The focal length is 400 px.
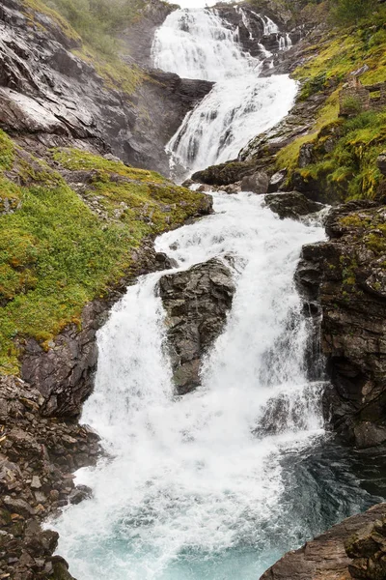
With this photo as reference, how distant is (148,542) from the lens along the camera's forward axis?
1008 centimetres

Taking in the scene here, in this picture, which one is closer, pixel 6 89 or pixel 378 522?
pixel 378 522

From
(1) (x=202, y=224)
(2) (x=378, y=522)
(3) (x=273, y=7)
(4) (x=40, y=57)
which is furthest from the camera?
(3) (x=273, y=7)

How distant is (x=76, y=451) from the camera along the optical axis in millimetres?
12898

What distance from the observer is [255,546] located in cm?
977

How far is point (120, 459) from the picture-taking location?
1320cm

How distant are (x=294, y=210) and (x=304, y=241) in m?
3.52

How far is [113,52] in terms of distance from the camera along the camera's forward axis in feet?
164

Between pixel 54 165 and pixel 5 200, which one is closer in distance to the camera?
pixel 5 200

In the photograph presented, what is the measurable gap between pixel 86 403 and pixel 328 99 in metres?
33.4

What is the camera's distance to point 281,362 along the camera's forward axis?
15805 millimetres

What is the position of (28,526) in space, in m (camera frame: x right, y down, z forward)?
(-3.94, 5.65, 9.64)

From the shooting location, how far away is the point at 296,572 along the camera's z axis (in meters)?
7.29

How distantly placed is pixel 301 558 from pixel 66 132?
2847 cm

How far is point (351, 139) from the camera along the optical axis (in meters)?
22.5

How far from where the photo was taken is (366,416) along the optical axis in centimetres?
1347

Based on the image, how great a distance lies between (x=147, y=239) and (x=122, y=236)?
154cm

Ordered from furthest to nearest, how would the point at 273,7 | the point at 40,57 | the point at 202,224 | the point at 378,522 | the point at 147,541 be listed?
the point at 273,7
the point at 40,57
the point at 202,224
the point at 147,541
the point at 378,522

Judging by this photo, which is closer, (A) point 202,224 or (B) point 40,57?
(A) point 202,224

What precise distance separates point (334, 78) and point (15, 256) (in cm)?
3528

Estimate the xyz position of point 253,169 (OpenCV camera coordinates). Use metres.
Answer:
(4.56, -9.08, 30.45)

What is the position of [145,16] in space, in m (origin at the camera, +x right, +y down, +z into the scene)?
(-7.56, -43.12, 63.72)

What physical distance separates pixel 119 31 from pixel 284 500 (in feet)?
220
